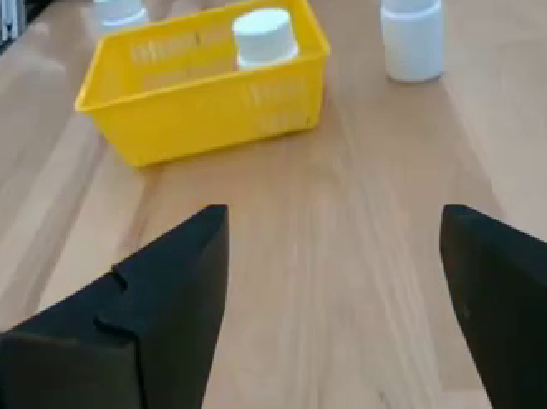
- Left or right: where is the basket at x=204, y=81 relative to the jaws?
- Should be left.
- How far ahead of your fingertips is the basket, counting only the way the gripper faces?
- Roughly 20.1 cm ahead of the tips.
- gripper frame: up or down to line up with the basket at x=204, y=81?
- Shift down.
